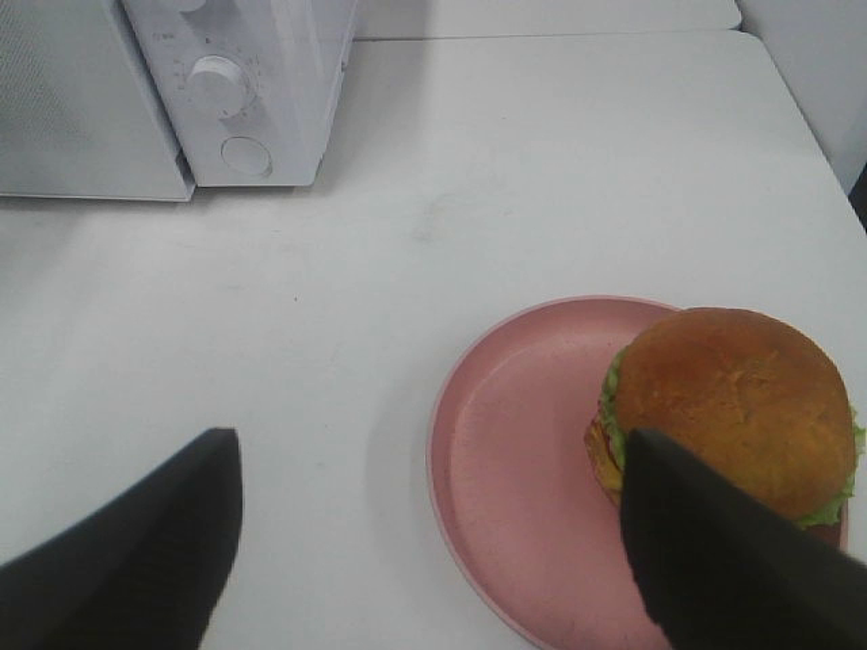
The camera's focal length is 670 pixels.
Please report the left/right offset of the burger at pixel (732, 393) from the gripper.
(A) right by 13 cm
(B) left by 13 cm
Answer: A
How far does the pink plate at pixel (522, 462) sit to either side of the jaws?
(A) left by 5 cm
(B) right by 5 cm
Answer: B
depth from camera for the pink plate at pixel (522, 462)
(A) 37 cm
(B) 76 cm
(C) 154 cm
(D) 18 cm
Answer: A
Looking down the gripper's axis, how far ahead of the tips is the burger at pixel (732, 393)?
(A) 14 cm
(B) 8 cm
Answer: A
